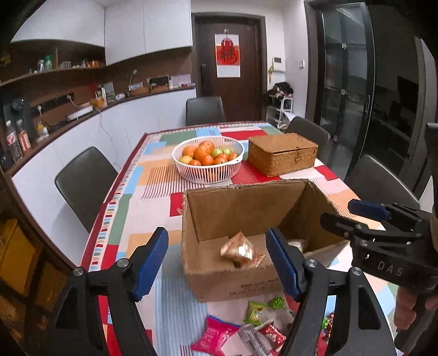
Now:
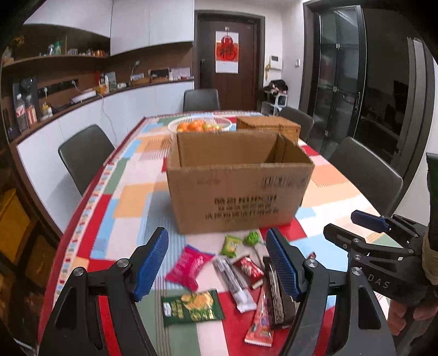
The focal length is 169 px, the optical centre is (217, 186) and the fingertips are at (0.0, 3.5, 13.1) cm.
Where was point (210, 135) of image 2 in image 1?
[228, 190]
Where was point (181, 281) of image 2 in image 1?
[208, 351]
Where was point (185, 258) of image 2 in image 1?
[210, 334]
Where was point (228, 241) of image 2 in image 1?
[253, 309]
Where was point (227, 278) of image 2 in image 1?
[252, 346]
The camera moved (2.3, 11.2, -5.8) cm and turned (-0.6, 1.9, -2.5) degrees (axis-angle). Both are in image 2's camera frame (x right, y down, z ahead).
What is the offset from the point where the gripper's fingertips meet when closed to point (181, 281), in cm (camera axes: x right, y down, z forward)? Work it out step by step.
Match in image 1: (208, 351)
Lens distortion: too large to triangulate
Estimated depth ≈ 22.7 cm
Right of the camera ≈ -5.5 cm
Down from the camera ≈ 14.8 cm
Offset = (right, down, depth) − fingertips = (-5.5, 14.8, 22.7) − (0.0, 3.5, 13.1) = (-5.5, 11.3, 9.6) cm
Between the fingers? no
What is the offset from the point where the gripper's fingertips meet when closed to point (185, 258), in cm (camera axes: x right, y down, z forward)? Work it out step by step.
Match in image 1: (210, 334)
Lens distortion: too large to triangulate
Estimated depth ≈ 24.4 cm
Right of the camera ≈ -5.0 cm
Down from the camera ≈ 11.4 cm
Offset = (right, down, depth) − fingertips = (-5.0, 11.4, 24.4) − (0.0, 3.5, 13.1) = (-5.0, 7.9, 11.3) cm
Between the fingers? no
